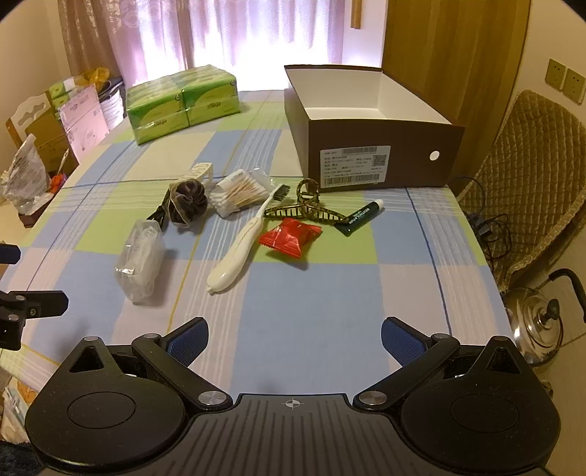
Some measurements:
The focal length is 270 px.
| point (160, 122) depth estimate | 0.50 m |
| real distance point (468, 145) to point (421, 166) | 0.66 m |
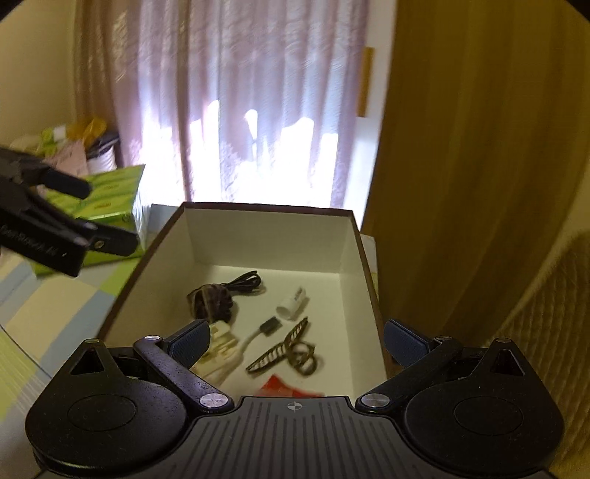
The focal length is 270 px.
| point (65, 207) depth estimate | 0.39 m |
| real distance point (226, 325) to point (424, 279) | 0.46 m |
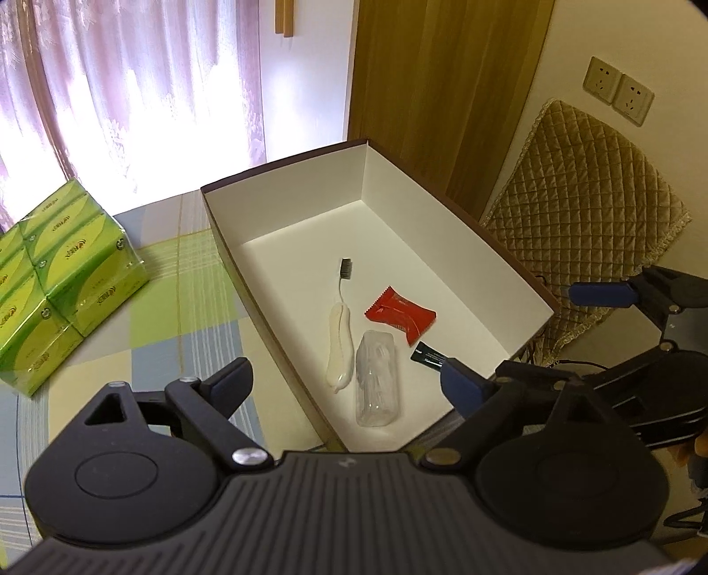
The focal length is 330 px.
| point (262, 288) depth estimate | 0.40 m |
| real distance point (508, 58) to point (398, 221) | 0.50 m |
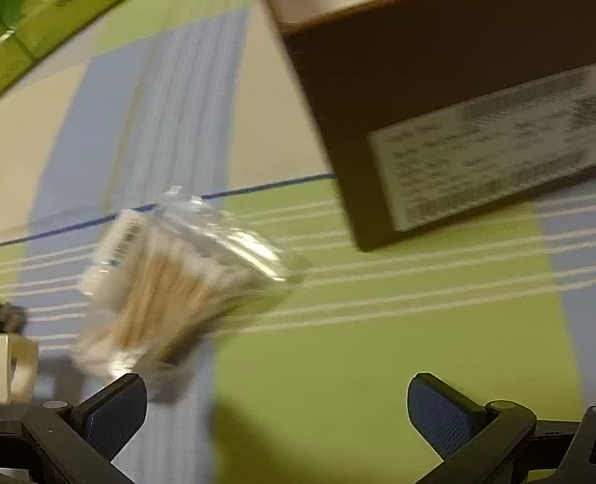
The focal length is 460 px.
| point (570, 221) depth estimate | 0.18 m |
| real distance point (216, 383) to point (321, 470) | 0.06 m |
